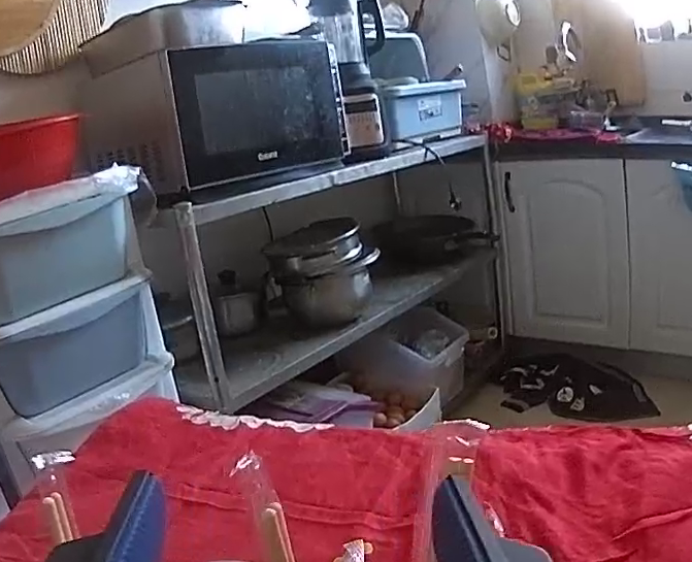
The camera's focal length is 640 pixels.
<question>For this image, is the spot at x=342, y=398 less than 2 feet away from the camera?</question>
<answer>no</answer>
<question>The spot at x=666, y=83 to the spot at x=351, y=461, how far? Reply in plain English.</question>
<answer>About 6.6 feet apart.</answer>
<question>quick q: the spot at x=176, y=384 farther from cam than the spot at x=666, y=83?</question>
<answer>no</answer>
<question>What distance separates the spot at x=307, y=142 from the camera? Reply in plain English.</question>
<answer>Roughly 4.1 feet.</answer>
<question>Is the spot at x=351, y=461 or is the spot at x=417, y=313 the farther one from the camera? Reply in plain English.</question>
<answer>The spot at x=417, y=313 is further away.</answer>
